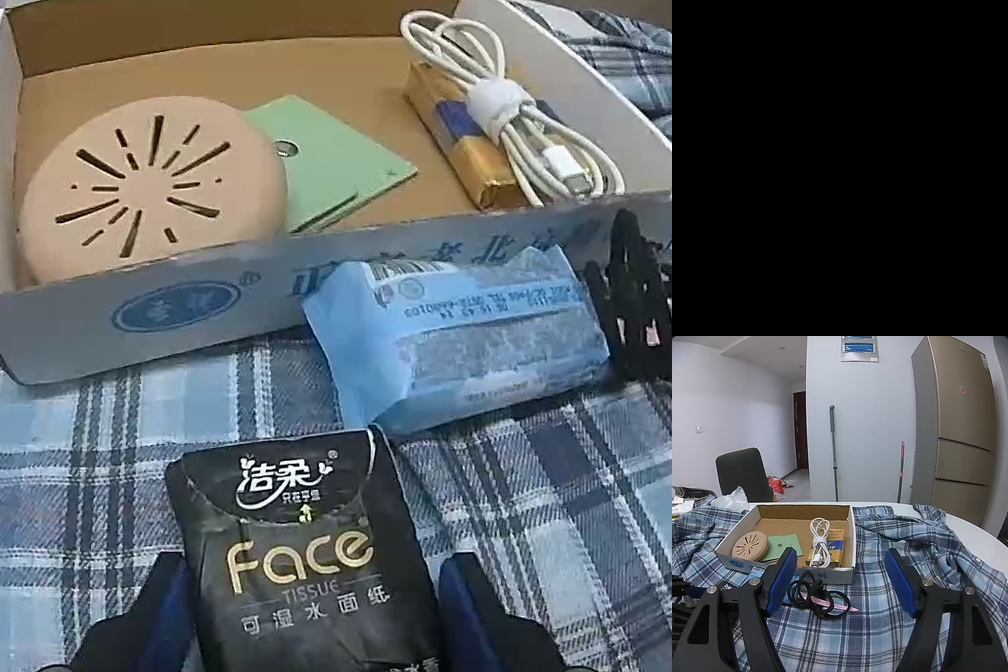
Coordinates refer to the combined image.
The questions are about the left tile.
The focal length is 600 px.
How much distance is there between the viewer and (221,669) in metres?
0.096

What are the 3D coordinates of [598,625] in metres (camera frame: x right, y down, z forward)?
(0.065, 0.069, 0.124)

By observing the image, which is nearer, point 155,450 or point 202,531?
point 202,531

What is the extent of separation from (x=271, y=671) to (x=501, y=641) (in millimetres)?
42

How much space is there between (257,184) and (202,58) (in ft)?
0.444

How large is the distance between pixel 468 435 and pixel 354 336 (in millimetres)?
41

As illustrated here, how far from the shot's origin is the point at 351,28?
0.951 ft

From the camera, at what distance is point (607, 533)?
144mm

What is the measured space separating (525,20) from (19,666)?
1.054 ft

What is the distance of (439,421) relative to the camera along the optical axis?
0.462 feet

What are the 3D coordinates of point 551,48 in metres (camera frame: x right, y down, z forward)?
(0.101, -0.138, 0.250)

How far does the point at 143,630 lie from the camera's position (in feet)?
0.278

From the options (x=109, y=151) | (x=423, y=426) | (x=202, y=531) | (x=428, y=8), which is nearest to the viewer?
(x=202, y=531)

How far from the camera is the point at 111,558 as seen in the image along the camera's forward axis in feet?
0.406

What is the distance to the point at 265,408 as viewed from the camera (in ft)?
0.506

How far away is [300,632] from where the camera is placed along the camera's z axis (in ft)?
0.327

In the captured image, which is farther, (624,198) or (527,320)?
(624,198)
